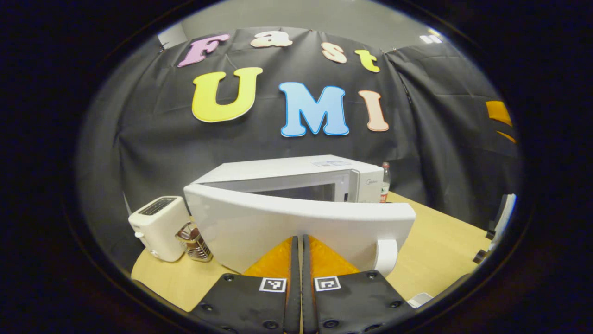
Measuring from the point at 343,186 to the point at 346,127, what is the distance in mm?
531

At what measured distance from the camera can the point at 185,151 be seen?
0.513 metres

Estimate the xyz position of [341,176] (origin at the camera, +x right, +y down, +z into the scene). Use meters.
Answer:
(0.095, 0.017, 0.308)

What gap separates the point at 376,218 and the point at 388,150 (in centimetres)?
86.2

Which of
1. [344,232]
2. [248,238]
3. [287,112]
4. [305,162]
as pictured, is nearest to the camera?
[344,232]

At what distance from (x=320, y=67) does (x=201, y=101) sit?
0.672 meters

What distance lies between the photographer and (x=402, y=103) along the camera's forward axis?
83.8 cm

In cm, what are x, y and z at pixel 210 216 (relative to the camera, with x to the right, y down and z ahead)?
(-13.6, 8.4, 19.2)

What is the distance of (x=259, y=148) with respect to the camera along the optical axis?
630 mm

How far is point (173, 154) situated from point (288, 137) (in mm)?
549

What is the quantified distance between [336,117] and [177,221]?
0.862 meters

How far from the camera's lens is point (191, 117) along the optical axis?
19.50 inches

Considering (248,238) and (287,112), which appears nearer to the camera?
(248,238)

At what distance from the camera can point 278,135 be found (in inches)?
25.44

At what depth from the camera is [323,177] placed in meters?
0.299

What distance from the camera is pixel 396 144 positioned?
2.685 ft

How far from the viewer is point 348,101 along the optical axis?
0.724 metres

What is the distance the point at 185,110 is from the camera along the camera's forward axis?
47.9 centimetres

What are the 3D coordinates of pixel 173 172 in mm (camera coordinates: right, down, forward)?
(-569, 14, 499)

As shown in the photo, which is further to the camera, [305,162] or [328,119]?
[328,119]

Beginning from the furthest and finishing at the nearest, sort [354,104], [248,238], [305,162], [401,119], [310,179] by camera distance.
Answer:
[401,119], [354,104], [305,162], [310,179], [248,238]

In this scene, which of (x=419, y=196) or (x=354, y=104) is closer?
(x=354, y=104)

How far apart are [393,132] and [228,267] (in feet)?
3.743
